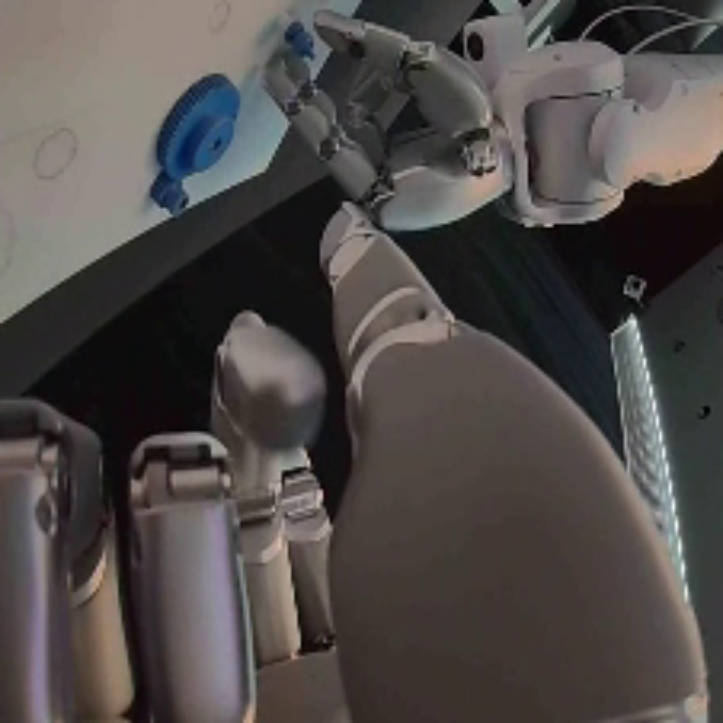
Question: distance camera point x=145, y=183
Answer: about 255mm

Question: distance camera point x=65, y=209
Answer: about 197mm

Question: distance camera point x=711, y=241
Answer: about 2362mm

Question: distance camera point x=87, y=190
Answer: about 206mm

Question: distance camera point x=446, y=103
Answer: about 247mm

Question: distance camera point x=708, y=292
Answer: about 2196mm

